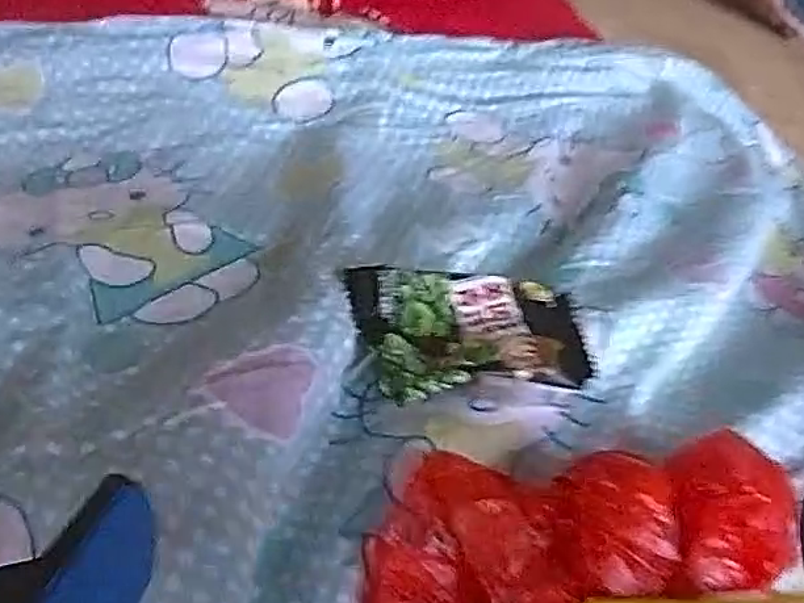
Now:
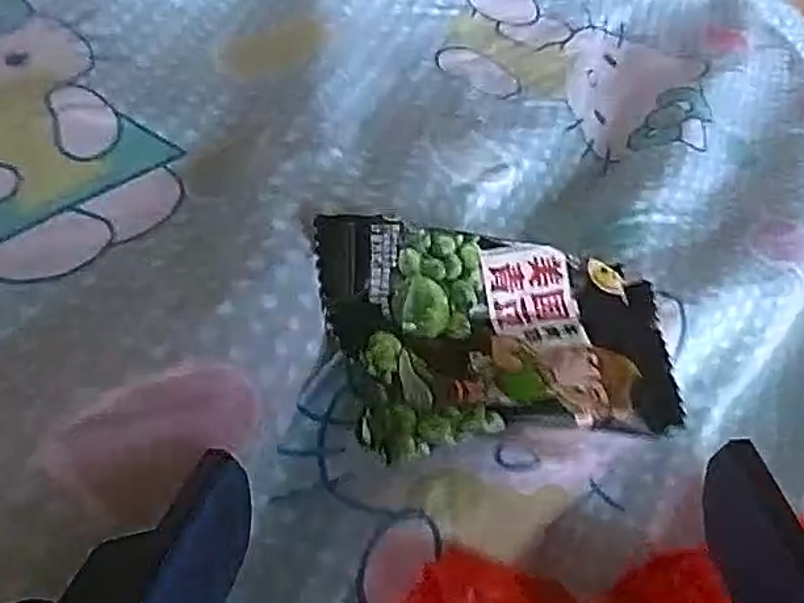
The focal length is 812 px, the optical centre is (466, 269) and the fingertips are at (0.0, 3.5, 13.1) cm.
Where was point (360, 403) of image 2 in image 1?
[380, 374]
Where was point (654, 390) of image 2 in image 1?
[572, 356]
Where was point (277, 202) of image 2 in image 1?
[320, 266]
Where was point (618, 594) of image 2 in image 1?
[558, 481]
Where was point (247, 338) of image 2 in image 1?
[307, 333]
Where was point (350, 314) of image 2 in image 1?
[369, 324]
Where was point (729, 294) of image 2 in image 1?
[647, 305]
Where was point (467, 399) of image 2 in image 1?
[445, 366]
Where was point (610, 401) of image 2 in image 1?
[541, 363]
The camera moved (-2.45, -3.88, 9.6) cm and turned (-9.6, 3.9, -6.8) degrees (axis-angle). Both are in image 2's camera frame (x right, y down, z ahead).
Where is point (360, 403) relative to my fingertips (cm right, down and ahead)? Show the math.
Same point in image 1: (380, 374)
Lens distortion: small
Without the rotation = (380, 374) rotated by (9.6, -3.9, 6.8) degrees = (321, 224)
Parallax in y = 224 - 403 = -179 px
Pixels from centre = 224 - 269 = -45 px
Depth = (focal length * move down - pixels from centre * move ahead) / parallax = (812 * (-3.88) - (-45) * 9.6) / (-179) = (-3150.56 - (-432)) / (-179) = -2718.56 / (-179) = 15.2 cm
Right of the camera = (x - centre x) * depth / focal length = (360 - 466) * 15.2 / 812 = -2.0 cm
Down from the camera = (y - centre y) * depth / focal length = (403 - 269) * 15.2 / 812 = 2.5 cm
From the fingertips = (right, down, depth) - fingertips = (-2.0, 2.5, 15.2) - (0.0, 3.5, 13.1) = (-2.0, -1.0, 2.1) cm
Would the fingertips close on that exact spot? no
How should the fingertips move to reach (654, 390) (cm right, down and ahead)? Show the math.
Same point in image 1: (572, 356)
Lens distortion: small
Without the rotation = (572, 356) rotated by (9.6, -3.9, 6.8) degrees = (513, 228)
Parallax in y = 228 - 390 = -162 px
Pixels from centre = 228 - 269 = -41 px
Depth = (focal length * move down - pixels from centre * move ahead) / parallax = (812 * (-3.88) - (-41) * 9.6) / (-162) = (-3150.56 - (-393.6)) / (-162) = -2756.96 / (-162) = 17.0 cm
Right of the camera ≈ 4.1 cm
Down from the camera ≈ 2.6 cm
From the fingertips = (right, down, depth) - fingertips = (4.1, 2.6, 17.0) - (0.0, 3.5, 13.1) = (4.1, -0.9, 3.9) cm
Would the fingertips close on that exact spot? no
